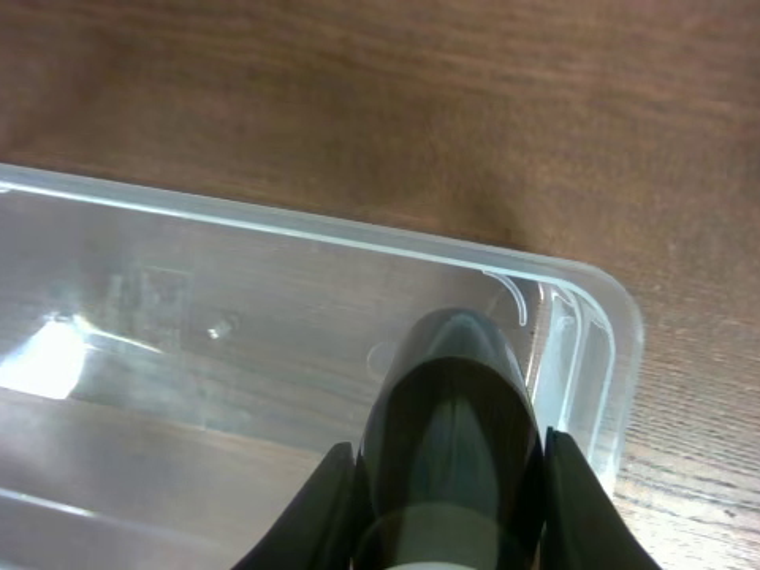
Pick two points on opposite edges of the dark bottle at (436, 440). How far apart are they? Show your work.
True size: about 3.0 cm
Edge pixels: (363, 440), (539, 440)
Size in pixels = 539 - 363 = 176 px
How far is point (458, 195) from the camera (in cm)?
22.6
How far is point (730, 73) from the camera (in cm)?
20.5
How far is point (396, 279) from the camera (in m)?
0.23
